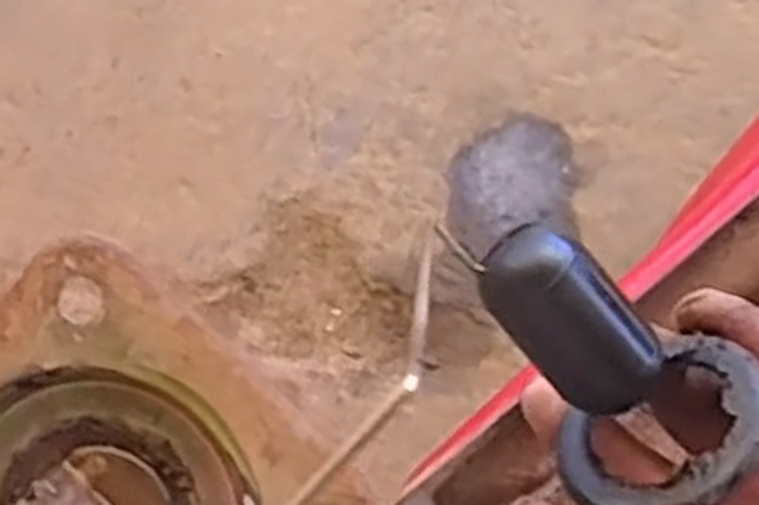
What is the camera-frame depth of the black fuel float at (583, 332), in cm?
27.1
